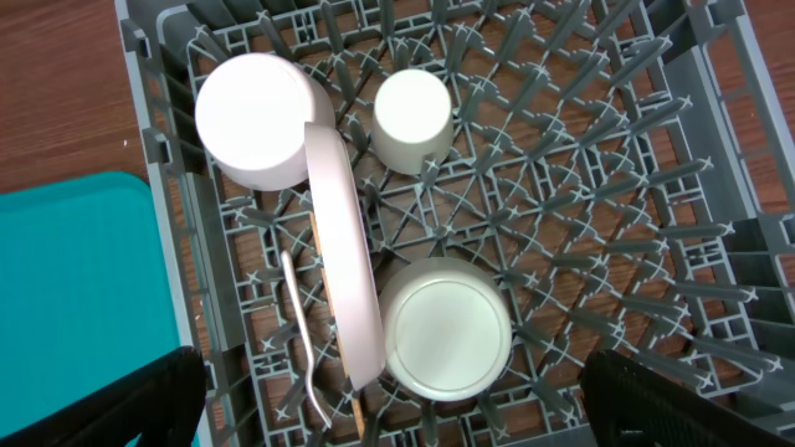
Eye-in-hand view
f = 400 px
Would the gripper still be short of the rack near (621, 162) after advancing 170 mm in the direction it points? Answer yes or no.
yes
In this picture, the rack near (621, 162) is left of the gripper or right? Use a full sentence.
The side of the gripper that the rack near (621, 162) is on is the right.
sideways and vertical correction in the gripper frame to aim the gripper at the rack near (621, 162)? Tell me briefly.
Go 210 mm to the right and 33 mm down.
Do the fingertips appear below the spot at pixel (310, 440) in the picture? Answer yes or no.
No.
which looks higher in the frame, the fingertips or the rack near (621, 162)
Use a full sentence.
The rack near (621, 162) is higher in the frame.
